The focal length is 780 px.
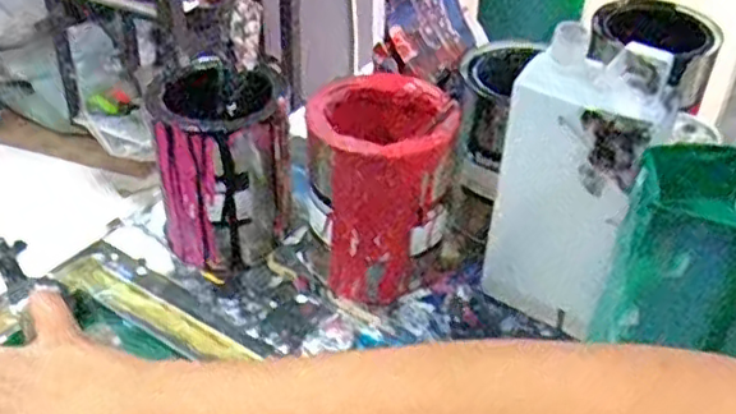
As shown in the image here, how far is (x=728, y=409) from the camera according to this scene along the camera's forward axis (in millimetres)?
285

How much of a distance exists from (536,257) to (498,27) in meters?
0.246

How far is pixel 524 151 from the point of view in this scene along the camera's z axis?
0.532 m

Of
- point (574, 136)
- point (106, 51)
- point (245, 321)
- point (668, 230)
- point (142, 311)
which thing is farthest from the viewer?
point (106, 51)

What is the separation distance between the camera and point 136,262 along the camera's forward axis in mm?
666

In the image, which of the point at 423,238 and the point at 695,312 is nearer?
the point at 695,312

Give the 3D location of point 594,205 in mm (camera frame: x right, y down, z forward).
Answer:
(150, -1, 516)

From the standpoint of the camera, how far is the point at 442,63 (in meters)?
0.646

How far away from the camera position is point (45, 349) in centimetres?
39.6

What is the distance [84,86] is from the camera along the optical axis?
1.978 meters

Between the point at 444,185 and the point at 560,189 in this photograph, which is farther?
the point at 444,185

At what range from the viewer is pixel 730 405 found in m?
0.287

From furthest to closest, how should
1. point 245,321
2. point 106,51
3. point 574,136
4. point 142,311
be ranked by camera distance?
point 106,51
point 245,321
point 142,311
point 574,136

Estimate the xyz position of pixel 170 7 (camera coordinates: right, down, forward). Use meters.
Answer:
(-0.413, -0.418, 1.637)

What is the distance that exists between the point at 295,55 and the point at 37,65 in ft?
2.366

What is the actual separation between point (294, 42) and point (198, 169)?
1549 mm

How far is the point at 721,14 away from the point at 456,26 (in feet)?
5.759

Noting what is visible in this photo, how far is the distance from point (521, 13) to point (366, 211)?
0.267 m

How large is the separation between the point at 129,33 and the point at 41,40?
0.274 meters

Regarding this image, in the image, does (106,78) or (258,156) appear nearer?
(258,156)

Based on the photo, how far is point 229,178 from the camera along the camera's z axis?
59.9cm

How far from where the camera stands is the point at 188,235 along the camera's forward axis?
64.5cm

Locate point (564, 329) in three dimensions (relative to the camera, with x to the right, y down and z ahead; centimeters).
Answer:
(14.7, 9.1, 58.7)
